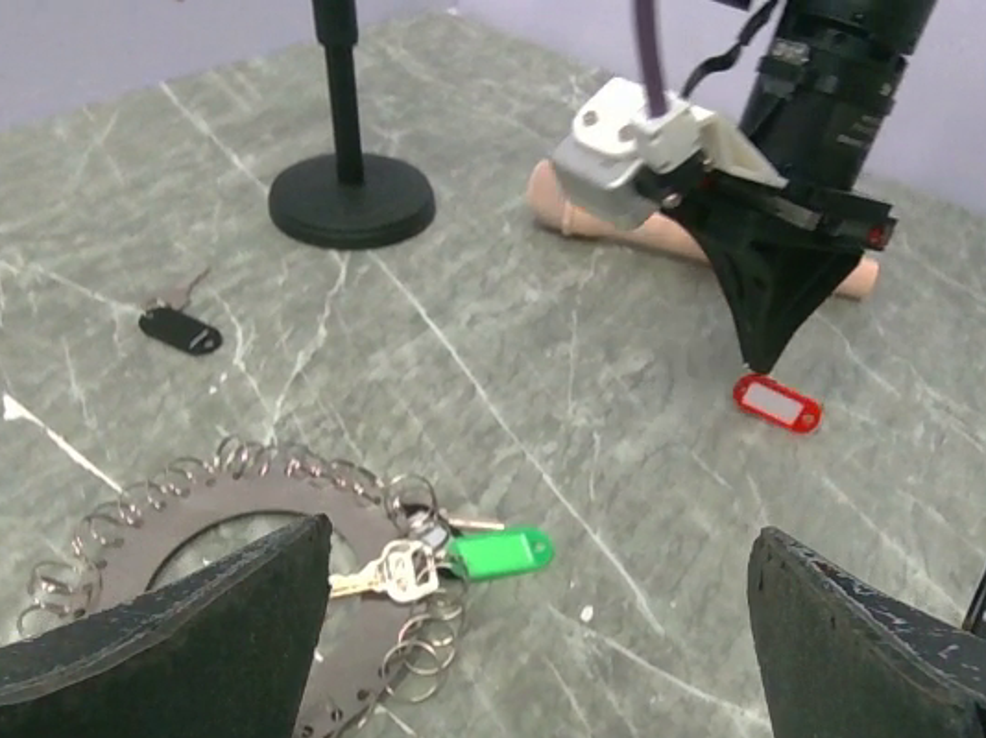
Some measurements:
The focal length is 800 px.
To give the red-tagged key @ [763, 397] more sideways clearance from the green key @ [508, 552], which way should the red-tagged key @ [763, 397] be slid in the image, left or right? Right
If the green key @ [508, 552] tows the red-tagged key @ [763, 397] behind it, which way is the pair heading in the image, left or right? Left
